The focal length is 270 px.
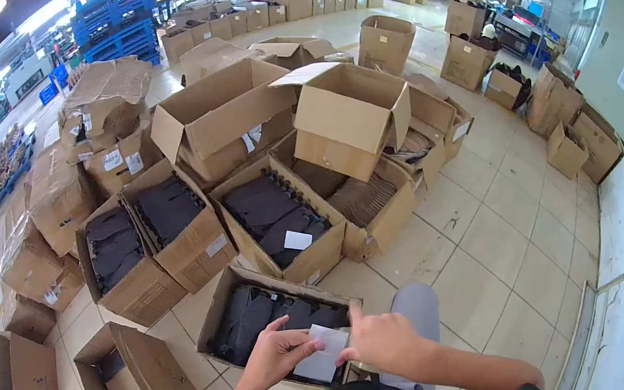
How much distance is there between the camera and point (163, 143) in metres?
0.908

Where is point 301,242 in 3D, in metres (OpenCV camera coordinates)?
(-0.038, 0.164, 0.920)

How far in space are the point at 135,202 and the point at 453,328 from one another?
5.024 ft

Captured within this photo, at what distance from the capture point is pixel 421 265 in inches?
44.02

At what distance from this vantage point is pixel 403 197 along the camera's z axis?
106.9cm

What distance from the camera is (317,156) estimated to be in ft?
3.292

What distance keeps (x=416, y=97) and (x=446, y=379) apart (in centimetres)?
122.3

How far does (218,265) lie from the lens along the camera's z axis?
1080mm

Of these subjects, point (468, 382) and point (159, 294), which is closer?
point (468, 382)

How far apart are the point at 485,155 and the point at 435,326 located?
1.497 meters

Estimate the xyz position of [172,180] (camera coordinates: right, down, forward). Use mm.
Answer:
(-636, -79, 1106)

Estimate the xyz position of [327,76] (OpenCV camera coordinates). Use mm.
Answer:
(55, -465, 974)

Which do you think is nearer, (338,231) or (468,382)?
(468,382)

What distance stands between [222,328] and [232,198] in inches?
19.19

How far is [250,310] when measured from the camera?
2.448 ft

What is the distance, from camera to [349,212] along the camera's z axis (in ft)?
3.664

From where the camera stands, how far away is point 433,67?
8.227ft

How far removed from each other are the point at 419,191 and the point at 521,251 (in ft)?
2.350

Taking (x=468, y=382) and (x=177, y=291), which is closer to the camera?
(x=468, y=382)

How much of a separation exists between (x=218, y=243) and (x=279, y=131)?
1.885 ft

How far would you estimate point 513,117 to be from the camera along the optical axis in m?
1.948
